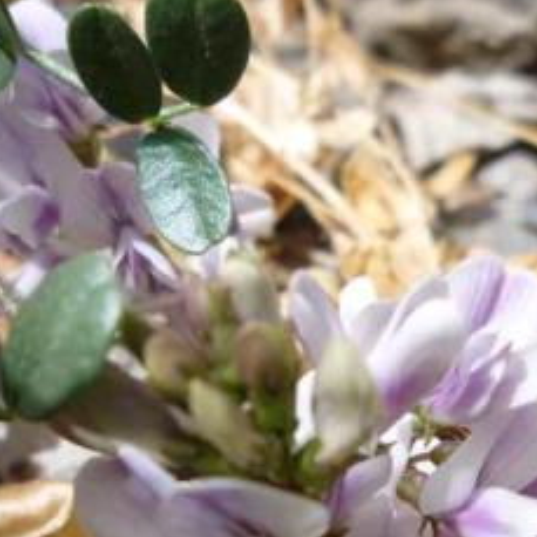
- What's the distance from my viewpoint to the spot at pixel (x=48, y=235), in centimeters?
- 17.8 cm
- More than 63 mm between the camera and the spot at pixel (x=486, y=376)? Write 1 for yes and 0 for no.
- 1
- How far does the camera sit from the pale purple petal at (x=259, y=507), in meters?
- 0.138 m
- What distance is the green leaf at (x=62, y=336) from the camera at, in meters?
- 0.140 m
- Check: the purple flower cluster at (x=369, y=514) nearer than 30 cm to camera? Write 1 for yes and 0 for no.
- 1
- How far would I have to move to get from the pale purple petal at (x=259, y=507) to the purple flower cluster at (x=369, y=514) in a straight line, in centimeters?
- 1.2 cm
